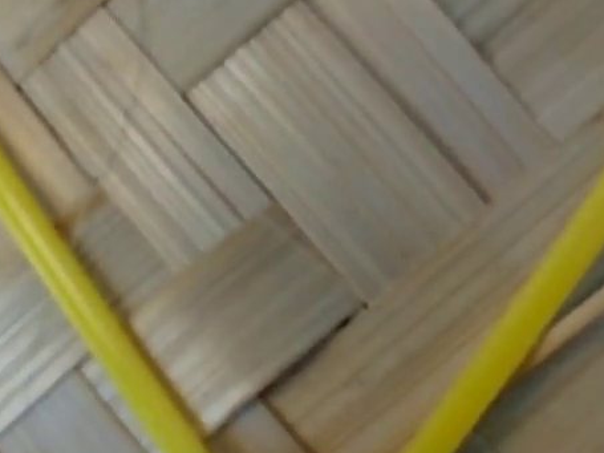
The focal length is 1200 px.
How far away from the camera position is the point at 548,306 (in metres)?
0.134

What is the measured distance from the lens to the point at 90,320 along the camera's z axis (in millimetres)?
138

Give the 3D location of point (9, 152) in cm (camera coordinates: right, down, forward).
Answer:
(-3.5, -0.9, 14.3)

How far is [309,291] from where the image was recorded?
137 millimetres

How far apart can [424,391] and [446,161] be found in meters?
0.026

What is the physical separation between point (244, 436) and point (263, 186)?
1.13 inches

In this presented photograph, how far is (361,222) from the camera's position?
0.449ft

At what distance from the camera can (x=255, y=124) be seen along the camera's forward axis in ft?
0.454

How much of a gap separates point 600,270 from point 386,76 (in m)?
0.032

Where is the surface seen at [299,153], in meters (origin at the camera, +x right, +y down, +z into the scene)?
(0.000, -0.008, 0.138)

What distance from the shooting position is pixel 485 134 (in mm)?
137

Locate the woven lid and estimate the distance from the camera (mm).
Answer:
(303, 158), 138 mm

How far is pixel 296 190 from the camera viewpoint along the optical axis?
13.8cm

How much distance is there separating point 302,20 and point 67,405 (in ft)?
0.172

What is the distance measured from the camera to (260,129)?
13.8 centimetres
